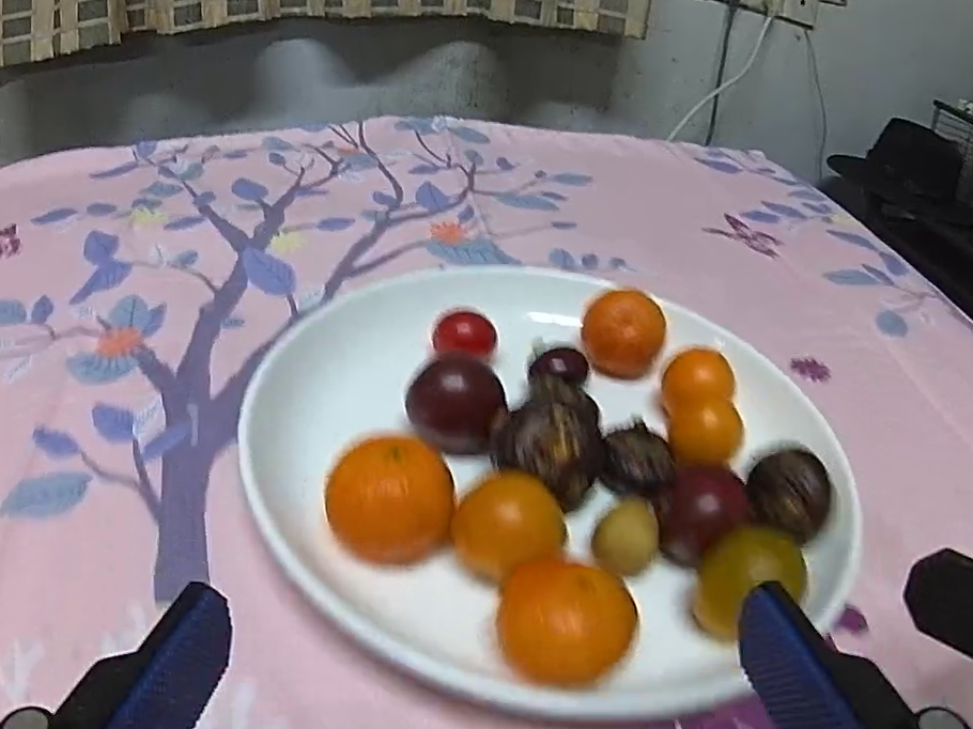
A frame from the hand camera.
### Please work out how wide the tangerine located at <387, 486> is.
43 millimetres

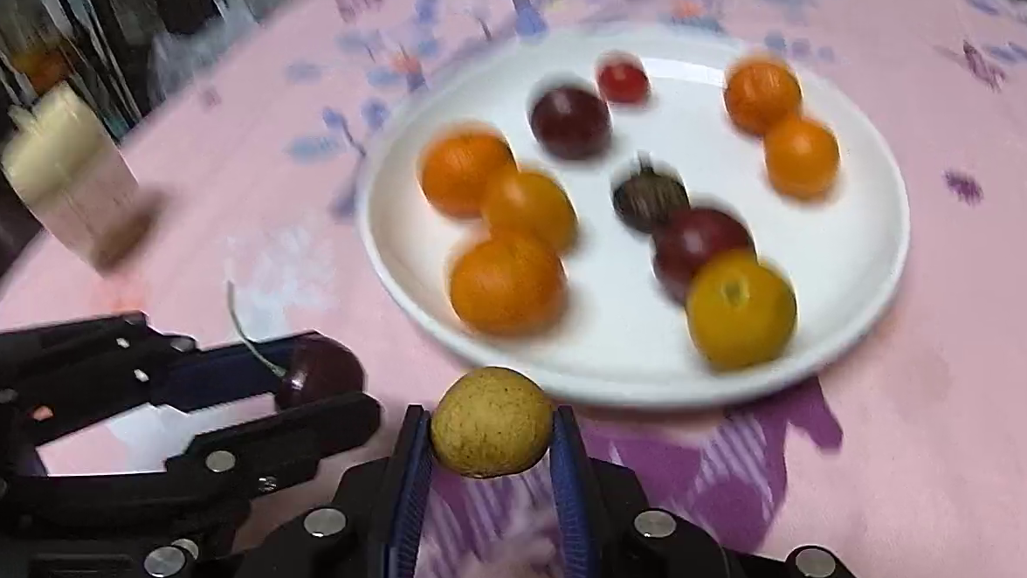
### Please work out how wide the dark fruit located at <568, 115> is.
39 millimetres

